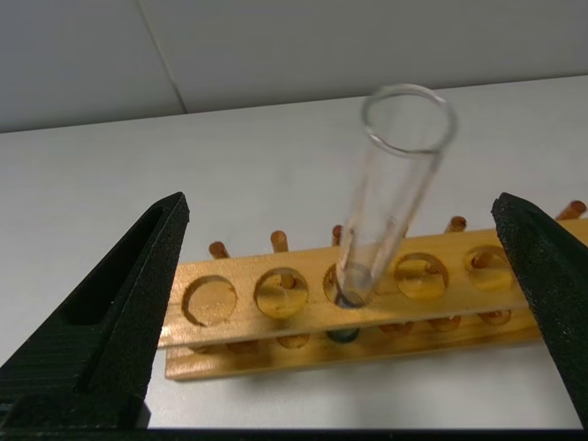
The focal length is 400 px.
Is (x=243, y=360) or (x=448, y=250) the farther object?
(x=243, y=360)

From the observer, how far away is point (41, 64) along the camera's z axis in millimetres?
306

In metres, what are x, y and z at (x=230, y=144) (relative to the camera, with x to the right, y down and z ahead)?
(-0.052, -0.062, 0.328)

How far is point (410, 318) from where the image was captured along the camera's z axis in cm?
15.9

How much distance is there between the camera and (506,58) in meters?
0.317

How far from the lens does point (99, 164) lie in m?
0.329

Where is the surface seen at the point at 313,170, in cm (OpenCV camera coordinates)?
(1.5, -3.9, 30.7)

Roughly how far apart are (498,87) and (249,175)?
0.231m

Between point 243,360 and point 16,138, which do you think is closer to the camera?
point 243,360

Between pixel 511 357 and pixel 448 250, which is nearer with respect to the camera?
pixel 448 250

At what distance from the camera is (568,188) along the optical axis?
27.9cm

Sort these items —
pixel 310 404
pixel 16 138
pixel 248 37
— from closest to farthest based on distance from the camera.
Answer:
pixel 310 404, pixel 248 37, pixel 16 138

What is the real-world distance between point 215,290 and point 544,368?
192 millimetres

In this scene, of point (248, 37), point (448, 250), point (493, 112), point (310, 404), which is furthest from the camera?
point (493, 112)

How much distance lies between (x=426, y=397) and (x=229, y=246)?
0.156 meters

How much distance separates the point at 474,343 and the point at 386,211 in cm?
16.6

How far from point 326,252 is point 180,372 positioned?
0.391 ft

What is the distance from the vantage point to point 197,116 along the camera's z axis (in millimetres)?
348

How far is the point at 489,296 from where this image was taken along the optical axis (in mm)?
157

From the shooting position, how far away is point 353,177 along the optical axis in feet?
0.984

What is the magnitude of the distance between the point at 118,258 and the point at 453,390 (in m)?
0.202

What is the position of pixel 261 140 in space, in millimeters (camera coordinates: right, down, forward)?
(-26, -66, 327)

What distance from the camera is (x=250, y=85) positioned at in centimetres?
33.4
